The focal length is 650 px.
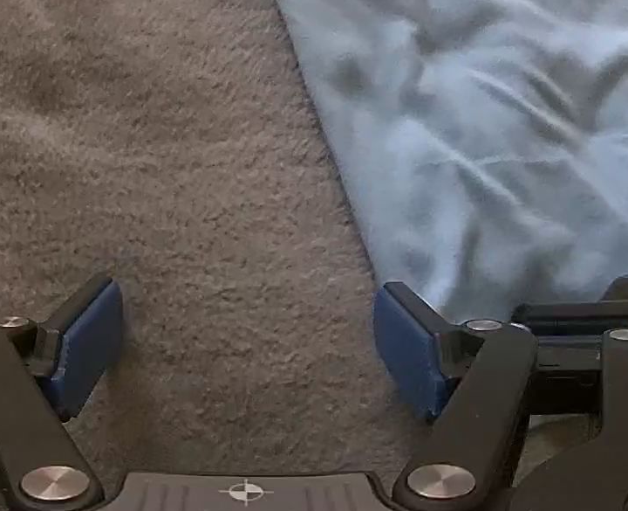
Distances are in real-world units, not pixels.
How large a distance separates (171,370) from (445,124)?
12.3cm

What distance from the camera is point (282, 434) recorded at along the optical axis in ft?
0.54

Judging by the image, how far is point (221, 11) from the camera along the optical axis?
0.21 m

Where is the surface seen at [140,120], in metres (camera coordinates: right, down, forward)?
(-0.051, -0.040, 0.188)

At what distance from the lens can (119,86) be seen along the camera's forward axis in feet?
0.62

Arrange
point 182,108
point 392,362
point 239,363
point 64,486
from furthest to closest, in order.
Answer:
1. point 182,108
2. point 239,363
3. point 392,362
4. point 64,486

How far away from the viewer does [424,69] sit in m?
0.23

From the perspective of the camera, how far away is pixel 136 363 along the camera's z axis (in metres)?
0.16

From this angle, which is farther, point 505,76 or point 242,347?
point 505,76

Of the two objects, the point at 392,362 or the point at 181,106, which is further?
the point at 181,106

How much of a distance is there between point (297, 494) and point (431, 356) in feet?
0.18

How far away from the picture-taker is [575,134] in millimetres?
237

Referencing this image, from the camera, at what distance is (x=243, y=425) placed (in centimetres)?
16.3

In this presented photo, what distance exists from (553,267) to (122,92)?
15.1 cm

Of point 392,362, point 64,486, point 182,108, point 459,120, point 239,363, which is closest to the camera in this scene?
point 64,486

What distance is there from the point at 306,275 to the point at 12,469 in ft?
0.40

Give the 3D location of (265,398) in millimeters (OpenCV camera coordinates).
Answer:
(-12, 37, 168)

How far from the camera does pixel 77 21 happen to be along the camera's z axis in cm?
19.2

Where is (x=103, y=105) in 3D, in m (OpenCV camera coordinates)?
(-0.063, -0.044, 0.186)

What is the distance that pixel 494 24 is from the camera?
247mm

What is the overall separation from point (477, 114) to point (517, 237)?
0.152 ft

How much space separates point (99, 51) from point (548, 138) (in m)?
0.16

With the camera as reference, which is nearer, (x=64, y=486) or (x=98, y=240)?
(x=64, y=486)
